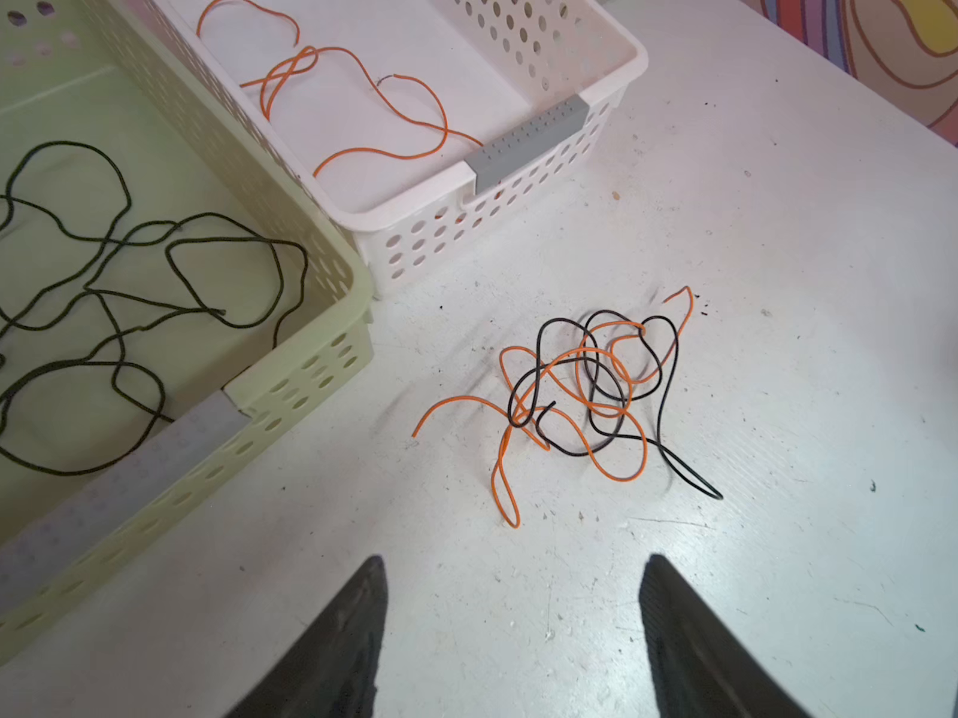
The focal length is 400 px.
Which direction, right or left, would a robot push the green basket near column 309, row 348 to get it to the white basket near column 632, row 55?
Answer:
right
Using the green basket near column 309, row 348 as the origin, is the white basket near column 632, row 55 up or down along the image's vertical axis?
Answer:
up
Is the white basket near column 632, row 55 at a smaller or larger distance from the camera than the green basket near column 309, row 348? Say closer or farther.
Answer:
farther
